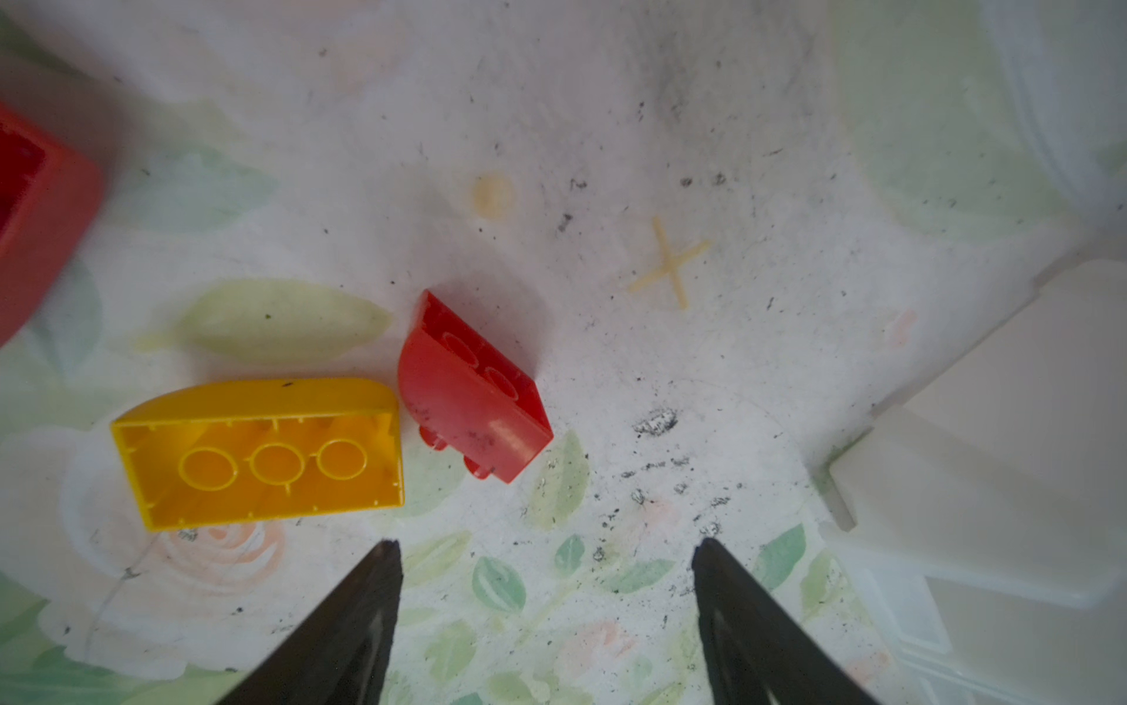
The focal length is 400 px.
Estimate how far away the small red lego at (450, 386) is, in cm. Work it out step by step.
Physical size ≈ 4.5 cm
Edge pixels: (403, 346), (533, 457)
Size in pixels = sqrt((533 - 403)^2 + (457 - 346)^2) = 171 px
Distance = focal length * physical size / size in pixels = 400 * 4.5 / 171 = 10.5 cm
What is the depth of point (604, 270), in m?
0.129
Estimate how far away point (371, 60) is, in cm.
9.7
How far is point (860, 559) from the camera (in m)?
0.159
